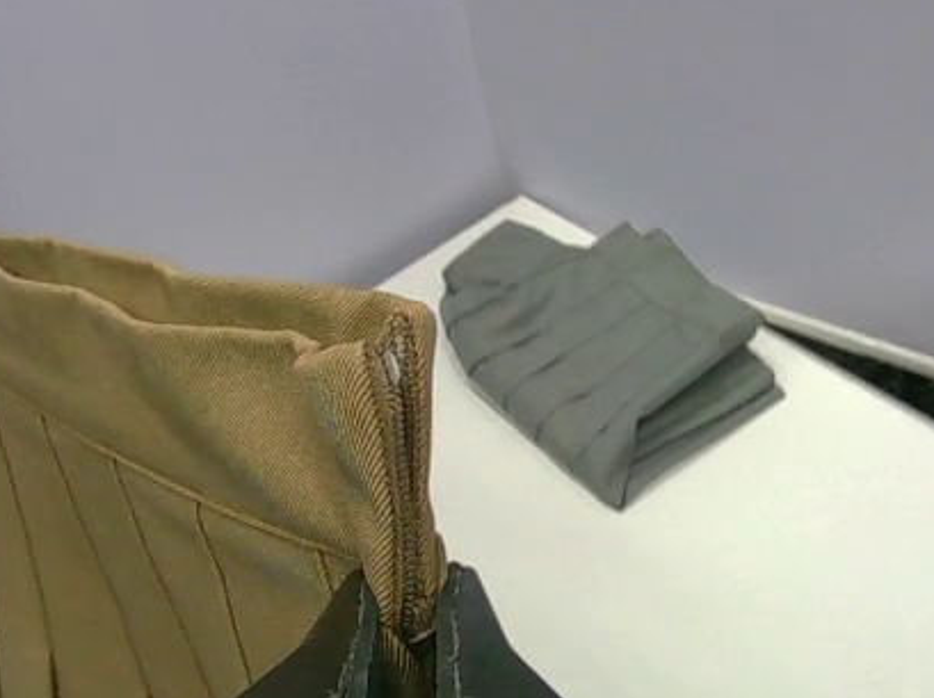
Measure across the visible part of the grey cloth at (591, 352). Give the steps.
Physical size ~ 21.1 cm
Edge pixels: (518, 426), (686, 258)
Apparent size = sqrt((686 - 518)**2 + (426 - 258)**2) = 238 px
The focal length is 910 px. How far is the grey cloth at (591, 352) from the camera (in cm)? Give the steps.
Depth = focal length * physical size / apparent size = 910 * 21.1 / 238 = 80.7 cm
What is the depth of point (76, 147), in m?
0.751
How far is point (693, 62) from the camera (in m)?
0.722
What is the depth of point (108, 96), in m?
0.744
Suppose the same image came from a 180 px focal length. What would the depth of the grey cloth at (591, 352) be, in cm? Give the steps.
Depth = focal length * physical size / apparent size = 180 * 21.1 / 238 = 16.0 cm
